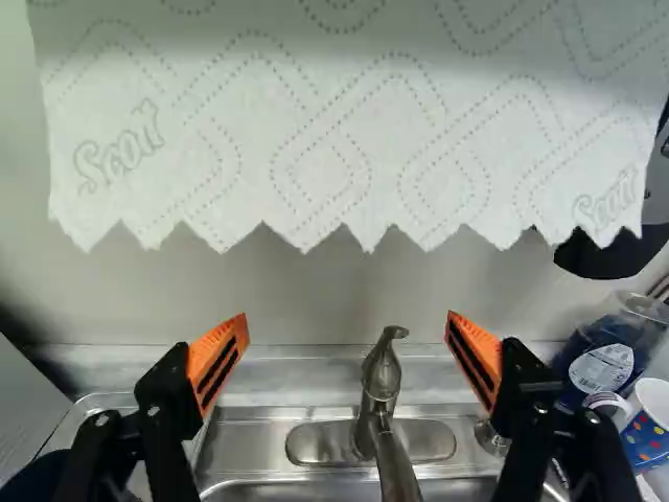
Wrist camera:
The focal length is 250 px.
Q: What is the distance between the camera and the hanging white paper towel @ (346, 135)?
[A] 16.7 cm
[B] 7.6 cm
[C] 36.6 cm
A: B
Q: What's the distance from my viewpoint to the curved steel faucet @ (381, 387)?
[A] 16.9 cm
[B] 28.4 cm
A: B
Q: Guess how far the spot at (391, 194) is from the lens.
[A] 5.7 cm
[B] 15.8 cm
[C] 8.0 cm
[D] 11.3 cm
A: C
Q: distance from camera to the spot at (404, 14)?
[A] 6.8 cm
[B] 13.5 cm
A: A
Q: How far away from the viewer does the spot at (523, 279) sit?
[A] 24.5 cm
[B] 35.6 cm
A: B
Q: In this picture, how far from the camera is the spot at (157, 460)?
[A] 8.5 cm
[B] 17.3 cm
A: A
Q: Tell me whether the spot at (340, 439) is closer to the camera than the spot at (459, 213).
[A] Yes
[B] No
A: B
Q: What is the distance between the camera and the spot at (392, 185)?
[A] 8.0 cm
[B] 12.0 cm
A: A
